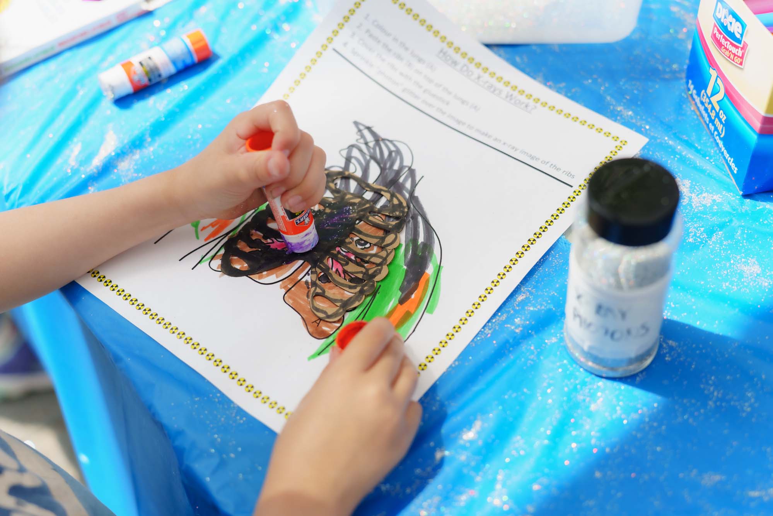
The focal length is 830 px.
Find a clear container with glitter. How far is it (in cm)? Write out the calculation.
Position in the image: (621, 266)
Edge pixels: (604, 376), (638, 159)
Apparent size = √((638 − 604)² + (376 − 159)²) = 220 px
True size ≈ 10.7 cm
Depth = focal length × true size ÷ apparent size = 830 × 10.7 ÷ 220 = 40.4 cm
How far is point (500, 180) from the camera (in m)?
0.551
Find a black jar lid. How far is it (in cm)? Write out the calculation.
Position in the image: (632, 202)
Edge pixels: (587, 202), (678, 201)
Apparent size = √((678 − 587)² + (202 − 201)²) = 91 px
True size ≈ 4.2 cm
Depth = focal length × true size ÷ apparent size = 830 × 4.2 ÷ 91 = 38.3 cm
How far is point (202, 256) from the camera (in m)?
0.544
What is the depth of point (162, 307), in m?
0.522
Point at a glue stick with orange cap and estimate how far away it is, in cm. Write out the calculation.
Position in the image: (283, 217)
Edge pixels: (255, 135), (304, 251)
Apparent size = √((304 − 255)² + (251 − 135)²) = 126 px
True size ≈ 7.9 cm
Depth = focal length × true size ÷ apparent size = 830 × 7.9 ÷ 126 = 52.0 cm
